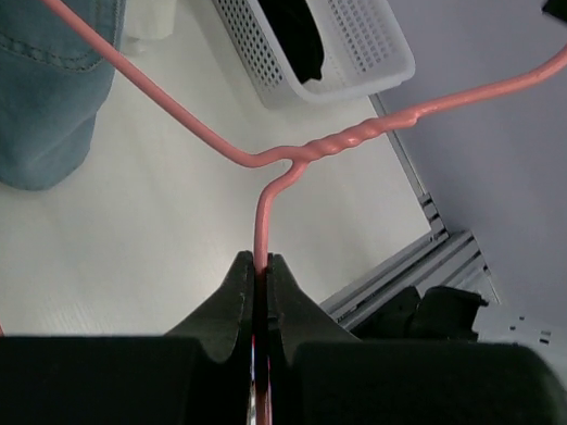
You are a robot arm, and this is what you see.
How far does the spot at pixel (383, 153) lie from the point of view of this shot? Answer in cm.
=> 71.1 cm
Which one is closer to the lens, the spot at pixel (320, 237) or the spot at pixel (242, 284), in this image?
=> the spot at pixel (242, 284)
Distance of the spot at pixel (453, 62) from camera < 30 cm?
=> nope
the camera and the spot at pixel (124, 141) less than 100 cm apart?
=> yep
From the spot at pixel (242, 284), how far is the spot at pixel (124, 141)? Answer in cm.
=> 40.1 cm
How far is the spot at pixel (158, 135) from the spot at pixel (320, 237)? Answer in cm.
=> 25.2 cm
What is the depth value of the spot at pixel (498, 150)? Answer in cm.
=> 70.0 cm
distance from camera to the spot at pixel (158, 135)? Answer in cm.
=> 48.9 cm
